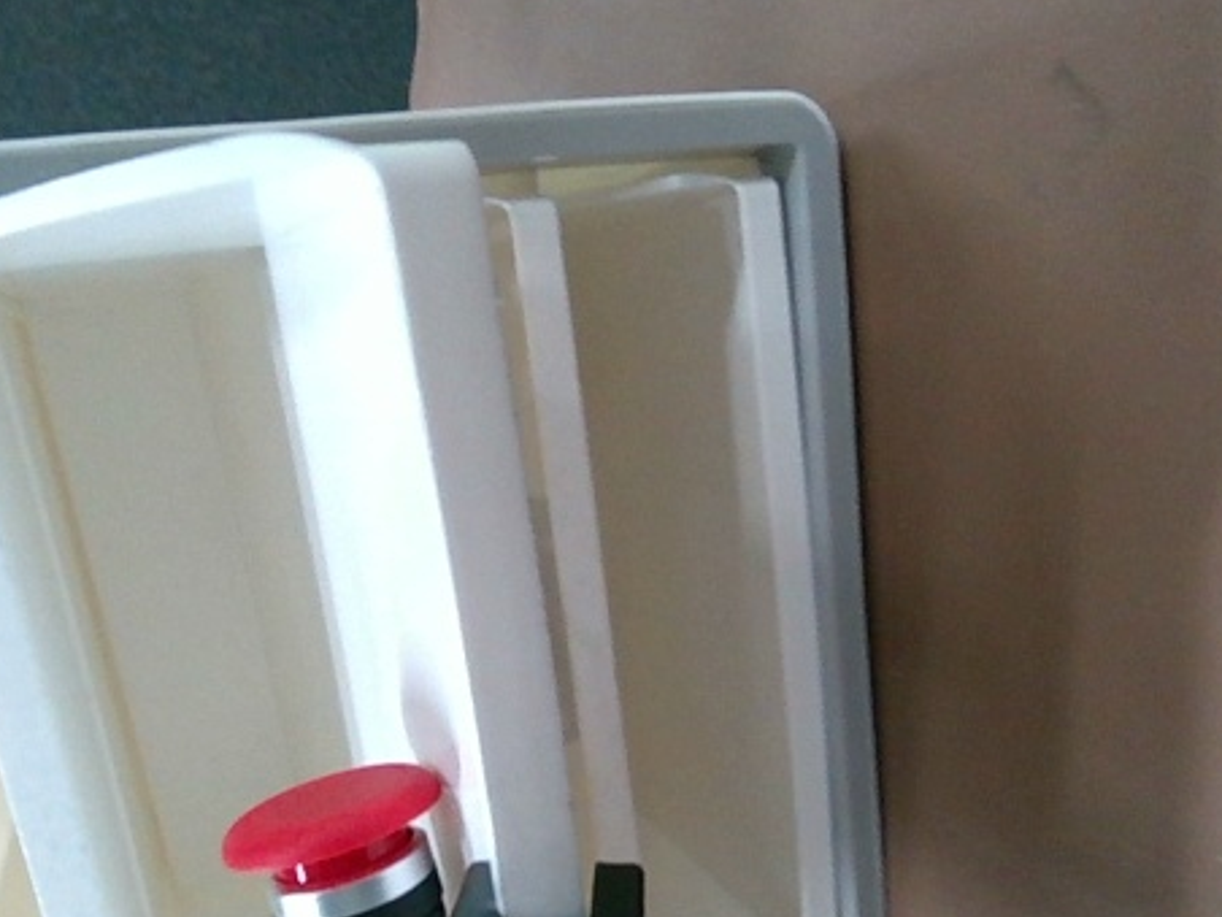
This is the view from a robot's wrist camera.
> Give me a length estimate for the red-capped button.
33 mm
